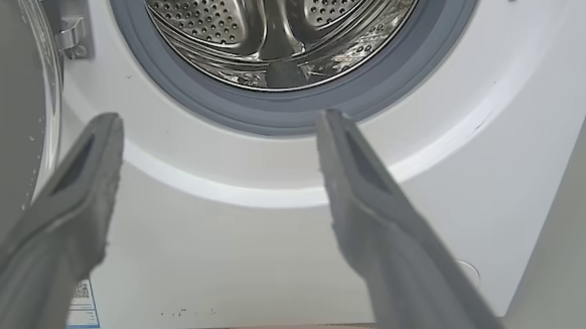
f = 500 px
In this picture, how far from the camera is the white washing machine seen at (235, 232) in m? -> 0.56 m
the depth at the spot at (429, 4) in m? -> 0.47 m
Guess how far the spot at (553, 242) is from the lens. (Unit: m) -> 0.88 m
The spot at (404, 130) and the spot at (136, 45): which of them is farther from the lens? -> the spot at (404, 130)
